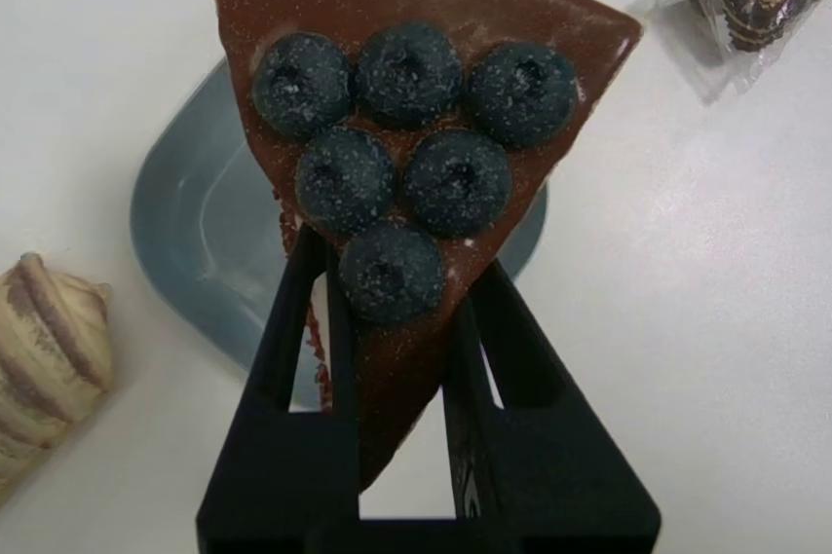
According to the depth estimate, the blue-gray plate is 0.249 meters from the camera.
